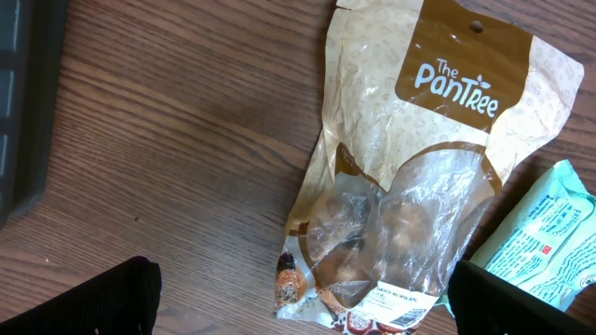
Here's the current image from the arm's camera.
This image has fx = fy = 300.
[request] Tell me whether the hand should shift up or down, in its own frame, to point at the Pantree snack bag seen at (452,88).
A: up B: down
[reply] A
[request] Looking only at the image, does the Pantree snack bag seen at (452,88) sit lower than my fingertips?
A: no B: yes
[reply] A
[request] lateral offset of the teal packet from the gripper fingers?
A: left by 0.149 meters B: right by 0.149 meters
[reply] B
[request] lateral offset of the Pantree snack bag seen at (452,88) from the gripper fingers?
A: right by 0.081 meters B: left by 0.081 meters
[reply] A
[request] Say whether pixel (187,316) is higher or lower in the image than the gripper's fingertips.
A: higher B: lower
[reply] B
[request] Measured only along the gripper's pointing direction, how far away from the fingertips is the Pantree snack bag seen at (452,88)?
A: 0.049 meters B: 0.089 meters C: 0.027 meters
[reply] B
